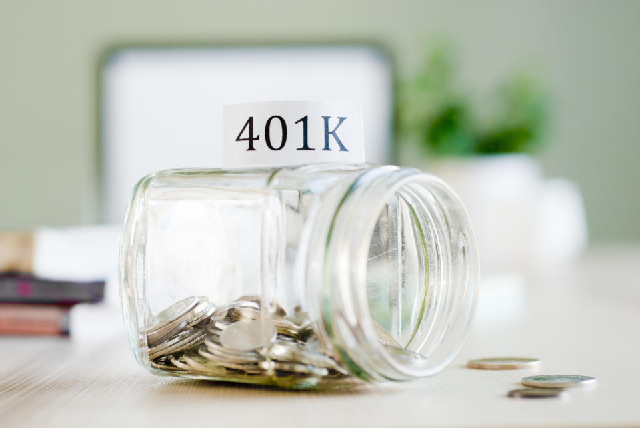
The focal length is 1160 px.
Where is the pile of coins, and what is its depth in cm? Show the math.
Pixel: (240, 343)
Opposite edges: (146, 331), (350, 375)
Size in the image = sqrt((350 - 146)**2 + (375 - 331)**2) = 209 px
Physical size ~ 6.4 cm
Distance = focal length * physical size / size in the image = 1160 * 6.4 / 209 = 35.5 cm
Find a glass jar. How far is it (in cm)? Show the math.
Pixel: (296, 273)
Opposite edges: (120, 273), (477, 275)
Size in the image = sqrt((477 - 120)**2 + (275 - 273)**2) = 357 px
Physical size ~ 11.3 cm
Distance = focal length * physical size / size in the image = 1160 * 11.3 / 357 = 36.7 cm
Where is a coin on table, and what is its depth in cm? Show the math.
Pixel: (503, 363)
Opposite edges: (467, 364), (539, 363)
Size in the image = sqrt((539 - 467)**2 + (364 - 363)**2) = 72 px
Physical size ~ 2.6 cm
Distance = focal length * physical size / size in the image = 1160 * 2.6 / 72 = 41.9 cm
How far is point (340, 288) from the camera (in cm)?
33.1
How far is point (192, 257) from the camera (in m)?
0.371
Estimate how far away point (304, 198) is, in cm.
35.4
